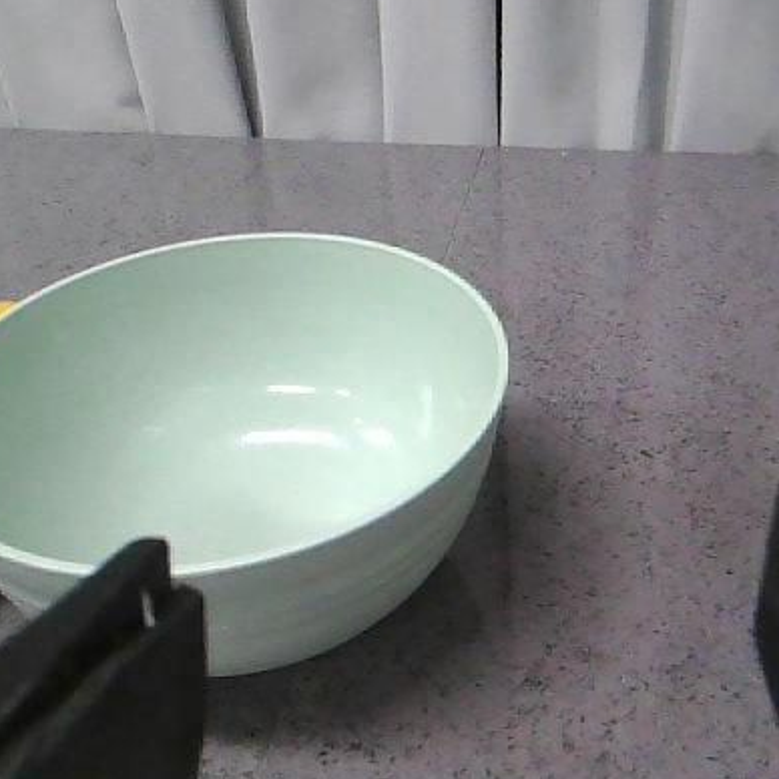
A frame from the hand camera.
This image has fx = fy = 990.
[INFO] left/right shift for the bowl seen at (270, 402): left 3.4 inches
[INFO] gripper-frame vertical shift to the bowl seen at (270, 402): down 4.4 inches
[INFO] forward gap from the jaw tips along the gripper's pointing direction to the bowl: 11.8 inches
